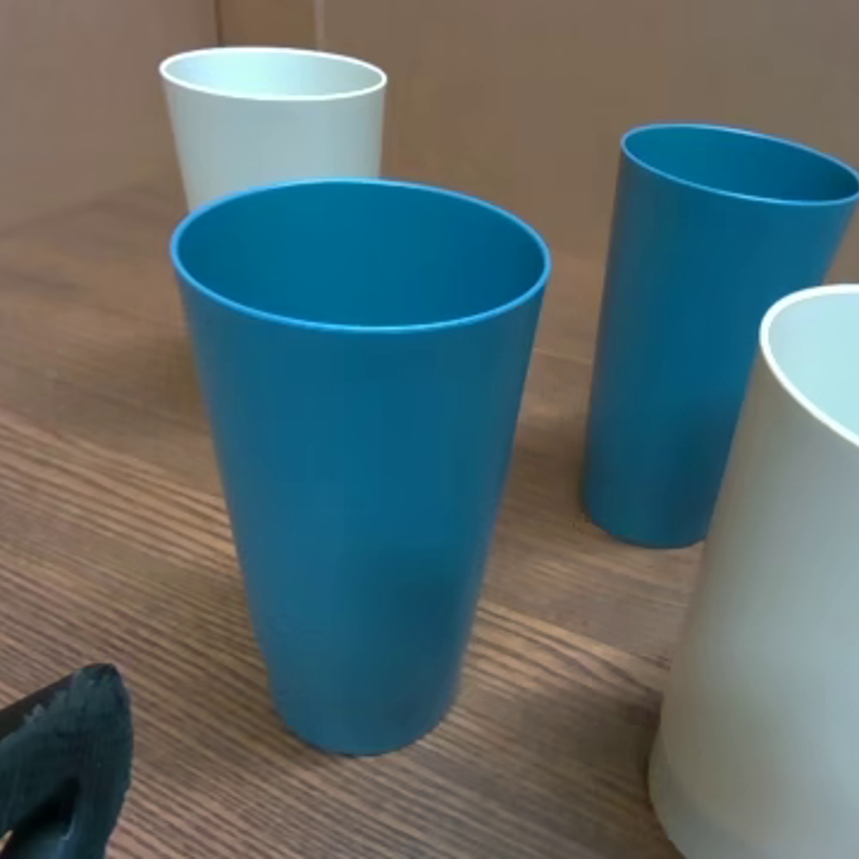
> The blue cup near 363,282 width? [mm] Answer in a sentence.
For the blue cup near 363,282, the width is 73 mm.
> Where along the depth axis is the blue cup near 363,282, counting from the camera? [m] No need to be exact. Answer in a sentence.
The camera is separated from the blue cup near 363,282 by 0.24 m.
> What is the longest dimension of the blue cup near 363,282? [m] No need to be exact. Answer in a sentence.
The length of the blue cup near 363,282 is about 0.17 m.
